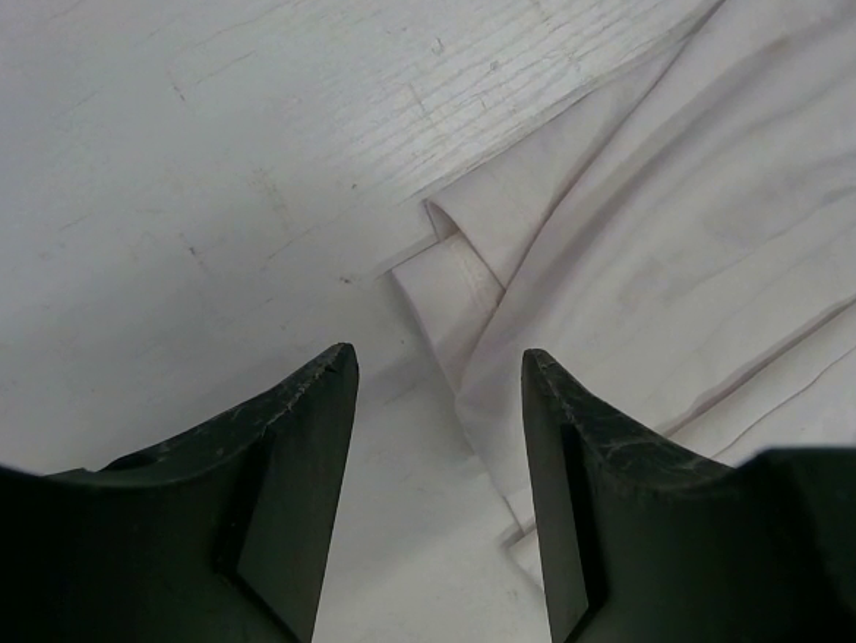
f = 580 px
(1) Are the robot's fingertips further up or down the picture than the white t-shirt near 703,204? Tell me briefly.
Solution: In the picture, the robot's fingertips appear further down.
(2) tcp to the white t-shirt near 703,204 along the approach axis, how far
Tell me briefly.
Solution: Something like 3.0 inches.
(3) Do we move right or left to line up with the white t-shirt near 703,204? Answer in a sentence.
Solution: For the white t-shirt near 703,204, it's right.
